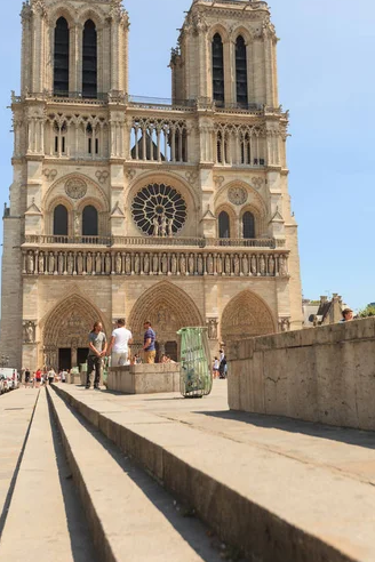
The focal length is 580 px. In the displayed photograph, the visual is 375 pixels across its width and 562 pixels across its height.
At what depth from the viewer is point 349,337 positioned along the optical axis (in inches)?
139

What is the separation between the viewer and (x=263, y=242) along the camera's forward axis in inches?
1255

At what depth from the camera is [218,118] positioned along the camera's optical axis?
106ft

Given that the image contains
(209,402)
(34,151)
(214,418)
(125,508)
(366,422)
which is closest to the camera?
(125,508)

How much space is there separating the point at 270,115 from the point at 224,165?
3867mm

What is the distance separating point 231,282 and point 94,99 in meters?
12.3

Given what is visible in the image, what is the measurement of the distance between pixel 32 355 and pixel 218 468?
1084 inches

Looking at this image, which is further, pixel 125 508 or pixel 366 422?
pixel 366 422

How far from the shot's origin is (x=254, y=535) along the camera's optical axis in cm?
153

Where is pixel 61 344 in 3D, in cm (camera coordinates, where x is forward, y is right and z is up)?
(2957, -648, -325)

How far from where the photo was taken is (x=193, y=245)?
31.0 m

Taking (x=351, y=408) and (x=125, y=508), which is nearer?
(x=125, y=508)

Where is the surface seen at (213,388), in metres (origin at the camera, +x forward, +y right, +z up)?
(11.46, 0.51, -2.14)

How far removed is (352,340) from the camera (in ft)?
11.5

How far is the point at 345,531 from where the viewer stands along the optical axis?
1273 millimetres

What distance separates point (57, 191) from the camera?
30.3 meters

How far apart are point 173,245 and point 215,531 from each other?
29.1m

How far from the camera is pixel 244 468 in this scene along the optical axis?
2048mm

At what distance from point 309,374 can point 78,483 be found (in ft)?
5.81

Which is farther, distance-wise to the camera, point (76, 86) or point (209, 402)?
point (76, 86)

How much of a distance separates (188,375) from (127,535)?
591 centimetres

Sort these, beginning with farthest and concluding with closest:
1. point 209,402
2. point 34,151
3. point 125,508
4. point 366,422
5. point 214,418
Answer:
point 34,151
point 209,402
point 214,418
point 366,422
point 125,508

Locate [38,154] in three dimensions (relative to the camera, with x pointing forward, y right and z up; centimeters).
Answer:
(2956, -769, 651)
